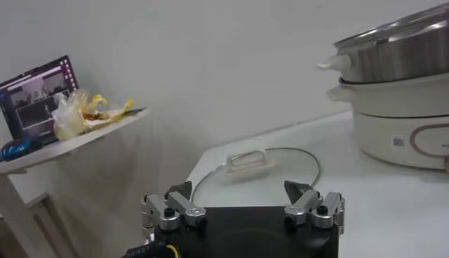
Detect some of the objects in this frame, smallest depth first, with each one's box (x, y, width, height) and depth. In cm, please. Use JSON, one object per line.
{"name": "glass pot lid", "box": [334, 3, 115, 45], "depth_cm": 27.5}
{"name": "white electric steamer pot", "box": [317, 4, 132, 165], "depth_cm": 32.9}
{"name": "clear plastic bag", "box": [52, 90, 81, 50], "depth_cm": 49.9}
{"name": "glass pot lid", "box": [192, 147, 129, 60], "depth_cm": 52.1}
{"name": "laptop", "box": [0, 55, 78, 89], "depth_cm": 86.2}

